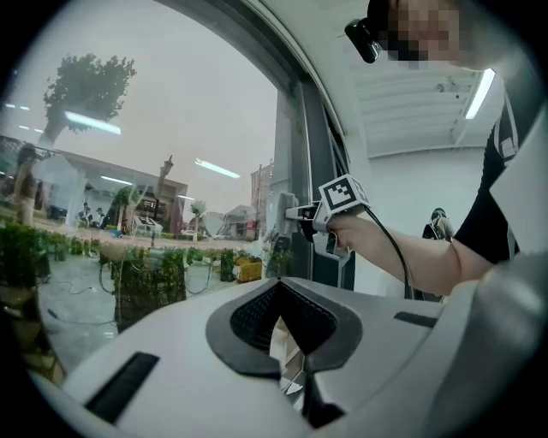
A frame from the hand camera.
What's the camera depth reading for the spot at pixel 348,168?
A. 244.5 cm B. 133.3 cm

B

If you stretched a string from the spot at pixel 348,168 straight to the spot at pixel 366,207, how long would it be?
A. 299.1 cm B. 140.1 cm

B

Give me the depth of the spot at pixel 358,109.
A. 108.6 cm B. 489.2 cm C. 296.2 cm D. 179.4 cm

A

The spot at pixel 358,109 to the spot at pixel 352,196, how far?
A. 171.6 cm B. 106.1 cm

A

